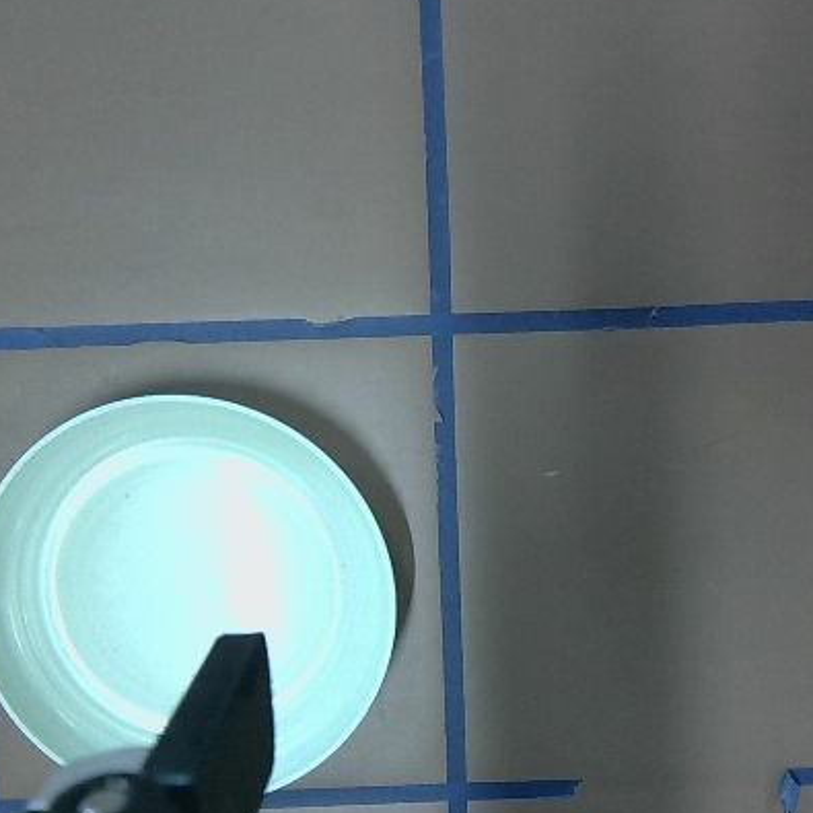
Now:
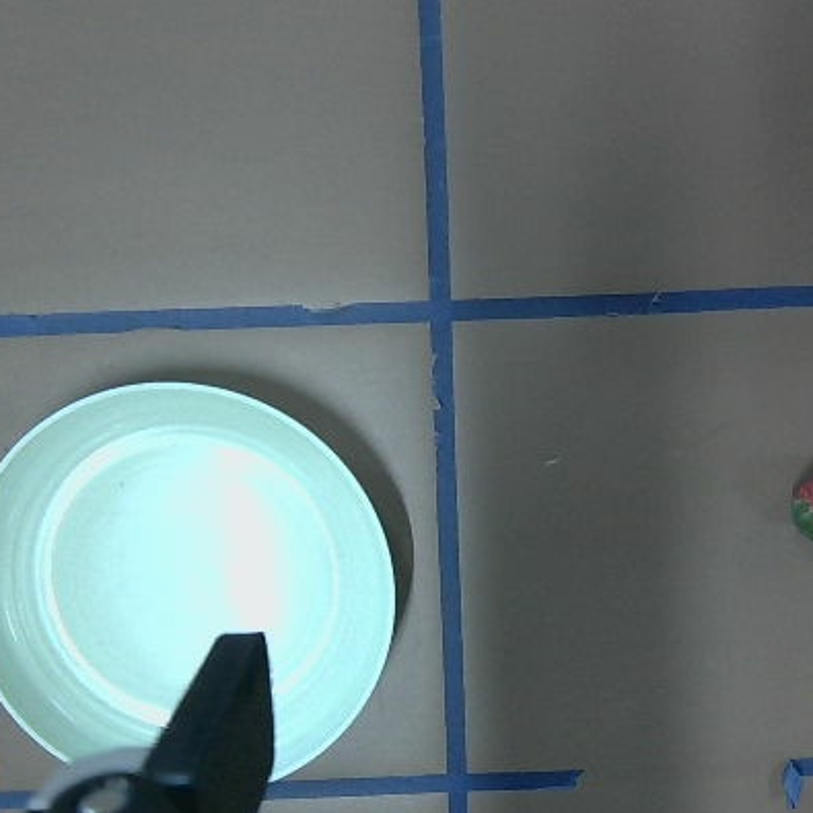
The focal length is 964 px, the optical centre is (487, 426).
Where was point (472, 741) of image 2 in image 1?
[471, 751]
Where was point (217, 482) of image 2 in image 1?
[220, 493]
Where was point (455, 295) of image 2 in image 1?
[456, 309]
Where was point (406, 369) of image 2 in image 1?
[408, 382]
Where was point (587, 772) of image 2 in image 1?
[586, 782]
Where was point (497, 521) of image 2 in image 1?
[497, 532]
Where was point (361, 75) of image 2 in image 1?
[364, 93]
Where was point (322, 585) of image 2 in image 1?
[324, 595]
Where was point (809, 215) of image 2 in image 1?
[805, 231]
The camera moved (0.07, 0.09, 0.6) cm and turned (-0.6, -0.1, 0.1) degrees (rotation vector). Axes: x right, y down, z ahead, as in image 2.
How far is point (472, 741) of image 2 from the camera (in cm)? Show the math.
Match in image 1: (471, 751)
Lens distortion: small
Without the rotation = (471, 751) rotated by (0.6, 0.1, -0.1) degrees = (473, 740)
Parallax in x = 473 - 472 = 1 px, too small to triangulate
Depth ~ 48.2 cm
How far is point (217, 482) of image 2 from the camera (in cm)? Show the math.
Match in image 1: (220, 493)
Lens distortion: small
Without the rotation = (220, 493) rotated by (0.6, 0.1, -0.1) degrees = (222, 483)
Parallax in x = 222 - 217 = 5 px, too small to triangulate
Depth ~ 45.0 cm
